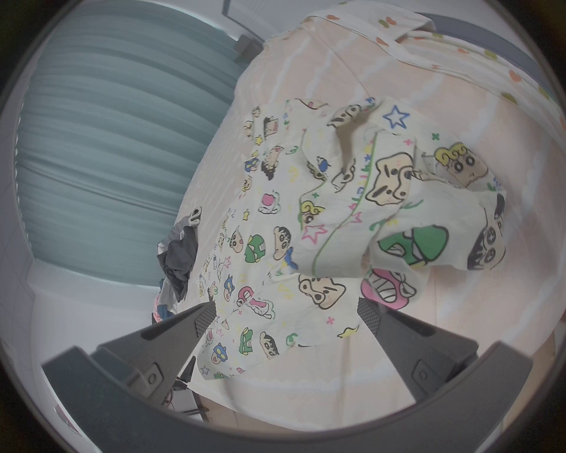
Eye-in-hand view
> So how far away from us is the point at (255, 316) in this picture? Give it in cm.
21.4
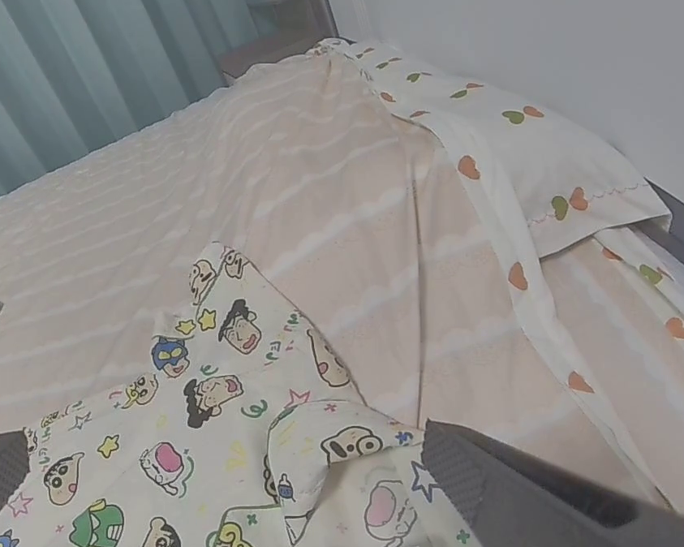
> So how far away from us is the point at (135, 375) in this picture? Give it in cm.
39.9
